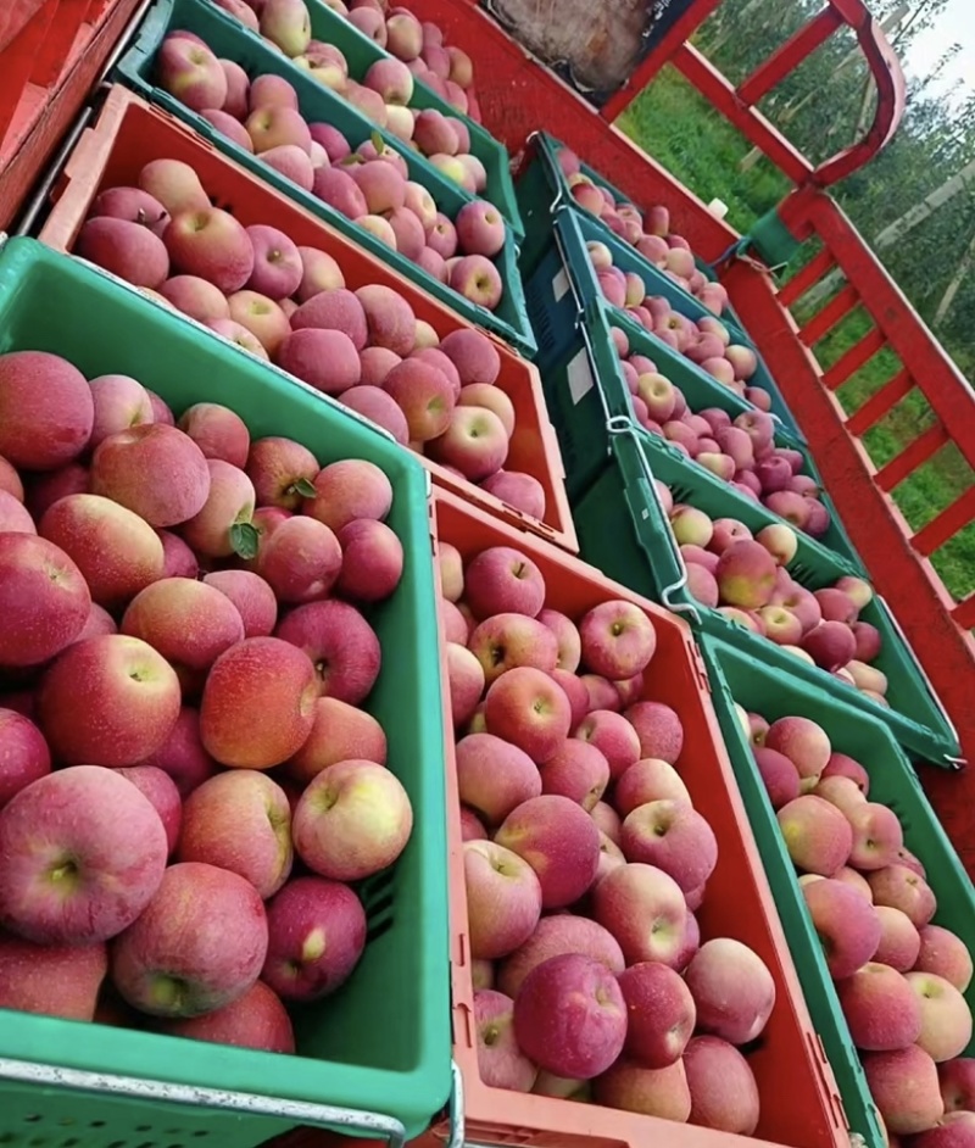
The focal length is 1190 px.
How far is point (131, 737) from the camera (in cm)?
68.4
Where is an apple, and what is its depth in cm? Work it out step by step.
Location: (193, 943)
Endpoints: (132, 1004), (251, 885)
Size in the image = √((251 - 132)² + (1004 - 885)²) = 168 px
True size ≈ 9.2 cm
Distance = focal length · true size / size in the image = 1190 · 9.2 / 168 = 65.2 cm
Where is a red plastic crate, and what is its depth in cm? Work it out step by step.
Location: (263, 204)
Endpoints: (95, 123), (578, 547)
Size in the image = √((578 - 95)² + (547 - 123)²) = 643 px
True size ≈ 58.4 cm
Distance = focal length · true size / size in the image = 1190 · 58.4 / 643 = 108.1 cm
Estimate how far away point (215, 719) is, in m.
0.724
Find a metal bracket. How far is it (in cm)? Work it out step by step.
Location: (655, 495)
Endpoints: (620, 414), (694, 619)
Size in the image = √((694 - 620)² + (619 - 414)²) = 218 px
True size ≈ 23.5 cm
Distance = focal length · true size / size in the image = 1190 · 23.5 / 218 = 128.3 cm
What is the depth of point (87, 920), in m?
0.629
